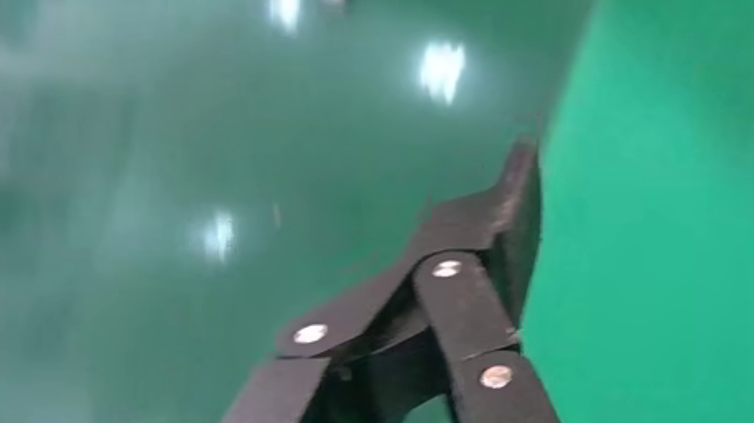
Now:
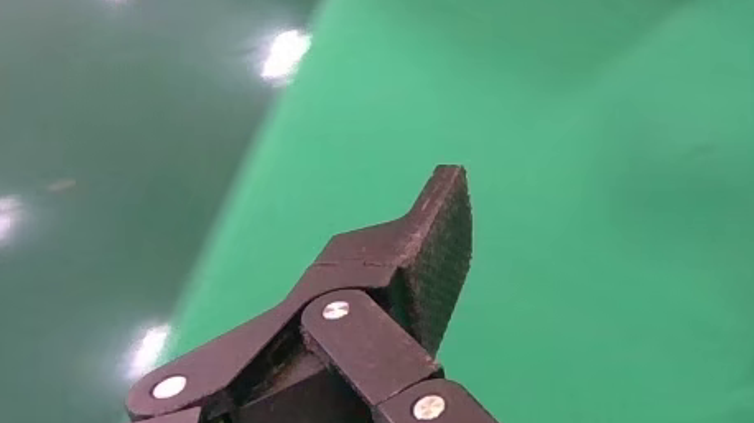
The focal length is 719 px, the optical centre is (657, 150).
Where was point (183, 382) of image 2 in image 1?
on the gripper
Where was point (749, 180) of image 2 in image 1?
out of view
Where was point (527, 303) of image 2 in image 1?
out of view
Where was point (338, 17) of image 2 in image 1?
[582, 65]
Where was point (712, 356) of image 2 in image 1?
out of view
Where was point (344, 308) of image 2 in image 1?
on the gripper
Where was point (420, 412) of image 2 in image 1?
on the gripper
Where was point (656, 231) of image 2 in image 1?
out of view
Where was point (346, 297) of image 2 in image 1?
on the gripper
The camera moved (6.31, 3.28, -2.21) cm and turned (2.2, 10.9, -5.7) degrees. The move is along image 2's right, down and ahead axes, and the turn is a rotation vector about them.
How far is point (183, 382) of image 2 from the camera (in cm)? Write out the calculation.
In image 1: it moves with the camera, so can't triangulate
Estimated depth ≈ 9.1 cm
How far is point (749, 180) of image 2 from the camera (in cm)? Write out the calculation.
In image 1: out of view, so can't triangulate
Estimated depth ≈ 27.6 cm
